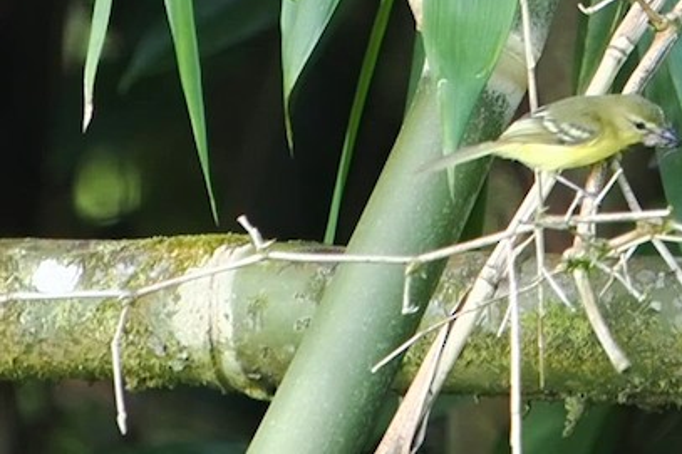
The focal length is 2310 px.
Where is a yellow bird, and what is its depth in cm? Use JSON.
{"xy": [575, 134], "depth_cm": 94.5}
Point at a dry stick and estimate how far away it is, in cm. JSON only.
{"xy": [587, 285], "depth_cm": 92.0}
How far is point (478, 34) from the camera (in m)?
0.960
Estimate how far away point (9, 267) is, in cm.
113.9
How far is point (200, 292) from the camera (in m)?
1.100
